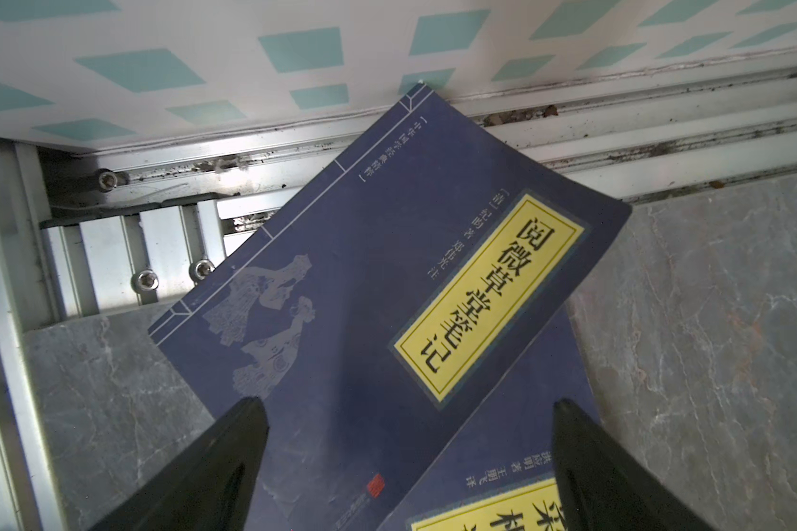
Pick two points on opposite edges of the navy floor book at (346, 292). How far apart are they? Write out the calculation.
Real size ≈ 12.9 cm
Endpoints: (264, 224), (481, 402)
Apparent size = √((481 − 264)² + (402 − 224)²) = 281 px
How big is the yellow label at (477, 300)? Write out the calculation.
Real size ≈ 9.2 cm
Endpoints: (417, 374), (553, 210)
Apparent size = √((553 − 417)² + (374 − 210)²) = 213 px
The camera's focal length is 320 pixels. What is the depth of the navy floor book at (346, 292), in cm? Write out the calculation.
Distance from the camera = focal length × real size ÷ apparent size = 320 × 12.9 ÷ 281 = 14.7 cm
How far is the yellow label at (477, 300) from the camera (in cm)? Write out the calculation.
Distance from the camera = focal length × real size ÷ apparent size = 320 × 9.2 ÷ 213 = 13.8 cm
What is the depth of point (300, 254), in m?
0.161
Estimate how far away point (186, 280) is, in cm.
17.6
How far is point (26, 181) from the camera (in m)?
0.160
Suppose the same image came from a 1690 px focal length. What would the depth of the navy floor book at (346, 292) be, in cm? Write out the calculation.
Distance from the camera = focal length × real size ÷ apparent size = 1690 × 12.9 ÷ 281 = 77.6 cm
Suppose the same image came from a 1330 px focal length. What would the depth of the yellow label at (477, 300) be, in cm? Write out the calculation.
Distance from the camera = focal length × real size ÷ apparent size = 1330 × 9.2 ÷ 213 = 57.4 cm
